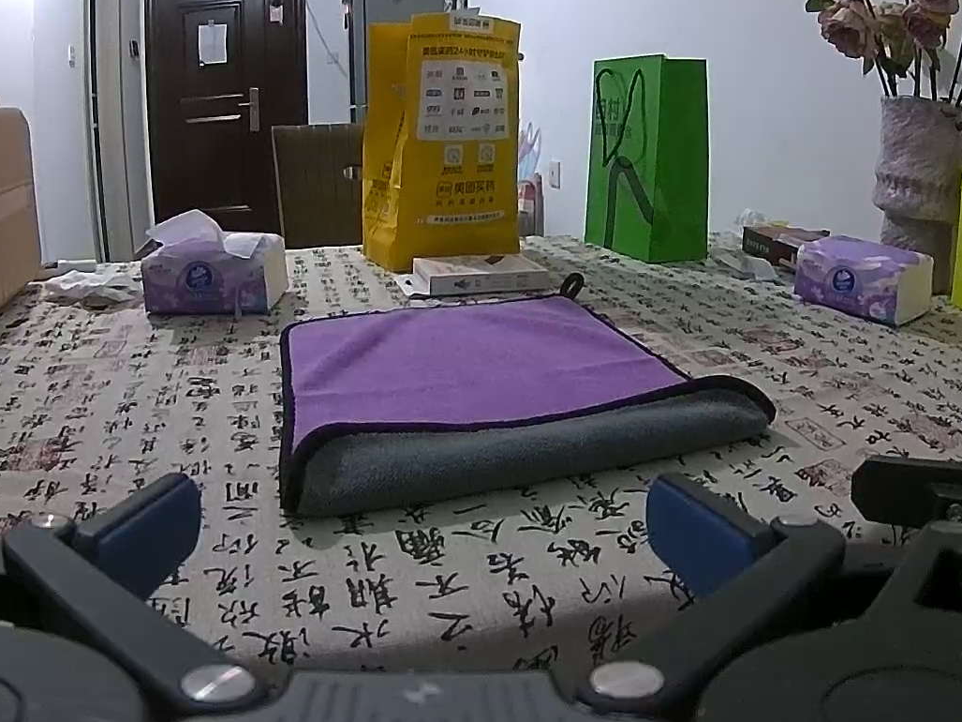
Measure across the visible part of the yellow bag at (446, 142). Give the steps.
Physical size ≈ 19.0 cm
Edge pixels: (364, 142), (516, 142)
Size in pixels = 516 - 364 = 152 px
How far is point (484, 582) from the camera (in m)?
0.282
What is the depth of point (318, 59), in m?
4.658
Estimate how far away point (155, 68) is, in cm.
451.3
